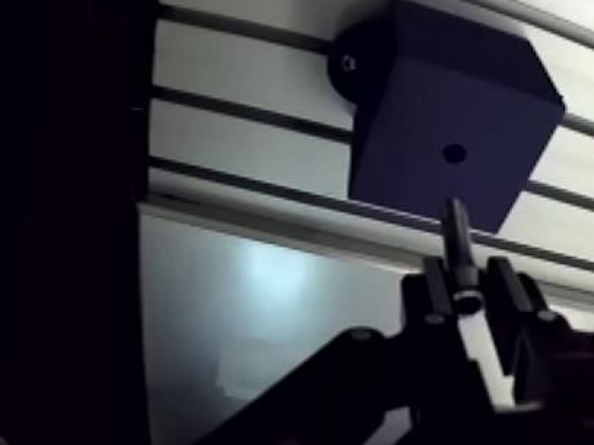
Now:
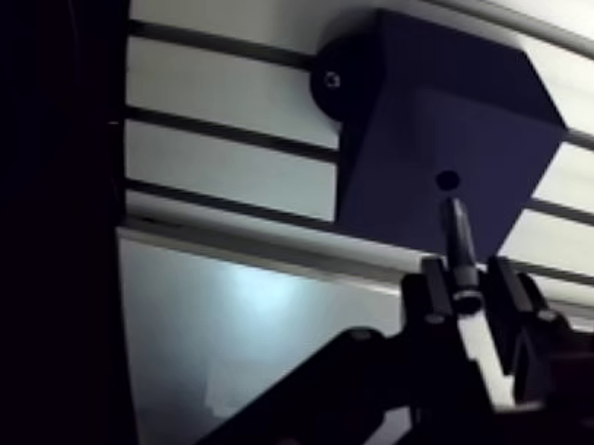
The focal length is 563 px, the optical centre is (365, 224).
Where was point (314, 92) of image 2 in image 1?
[331, 75]
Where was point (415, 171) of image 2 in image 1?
[423, 146]
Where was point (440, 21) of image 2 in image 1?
[449, 10]
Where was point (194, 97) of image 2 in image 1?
[217, 78]
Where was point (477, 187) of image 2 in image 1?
[482, 162]
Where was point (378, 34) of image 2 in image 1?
[391, 21]
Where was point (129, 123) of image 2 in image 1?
[154, 102]
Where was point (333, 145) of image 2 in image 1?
[347, 126]
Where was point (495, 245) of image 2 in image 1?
[495, 224]
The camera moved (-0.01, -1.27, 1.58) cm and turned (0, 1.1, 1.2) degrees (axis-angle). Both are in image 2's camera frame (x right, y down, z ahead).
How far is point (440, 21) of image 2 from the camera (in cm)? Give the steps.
In image 1: (449, 10)
Lens distortion: too large to triangulate
Depth by eye ≈ 24.6 cm
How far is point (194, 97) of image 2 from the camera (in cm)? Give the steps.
In image 1: (217, 78)
Lens distortion: too large to triangulate
Depth by eye ≈ 27.2 cm
